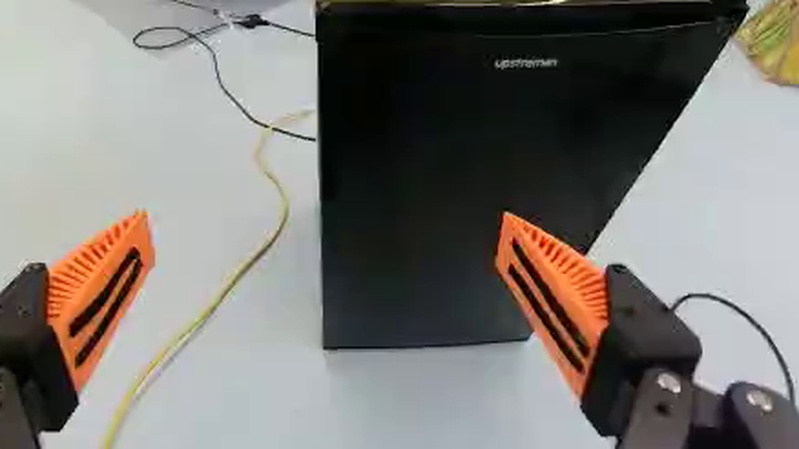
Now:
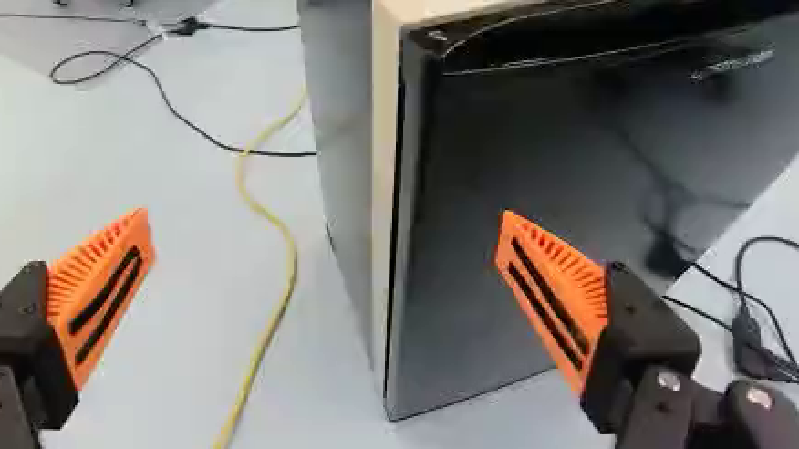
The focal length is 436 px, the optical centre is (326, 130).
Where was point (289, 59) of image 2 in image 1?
hidden
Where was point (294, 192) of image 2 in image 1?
[299, 166]
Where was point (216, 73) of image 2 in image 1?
[264, 63]
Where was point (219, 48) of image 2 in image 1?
[272, 43]
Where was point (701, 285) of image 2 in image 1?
hidden
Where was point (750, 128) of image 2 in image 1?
[575, 126]
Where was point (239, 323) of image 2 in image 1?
[228, 251]
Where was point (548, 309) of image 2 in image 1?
on the gripper
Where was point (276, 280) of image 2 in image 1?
[265, 227]
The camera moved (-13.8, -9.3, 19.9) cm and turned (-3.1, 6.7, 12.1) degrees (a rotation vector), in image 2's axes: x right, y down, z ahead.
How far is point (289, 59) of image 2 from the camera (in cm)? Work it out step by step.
Match in image 1: hidden, so can't triangulate
Depth: about 160.5 cm
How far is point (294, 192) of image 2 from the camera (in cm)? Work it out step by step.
Match in image 1: (299, 166)
Lens distortion: small
Without the rotation = (299, 166) rotated by (3.1, -6.7, -12.1) degrees = (254, 153)
Parallax in x = 254 - 294 = -40 px
Pixels from centre = 254 - 326 = -72 px
Depth = (focal length * move right - pixels from centre * move ahead) / parallax = (436 * (-13.8) - (-72) * 19.9) / (-40) = (-6016.8 - (-1432.8)) / (-40) = -4584 / (-40) = 114.6 cm
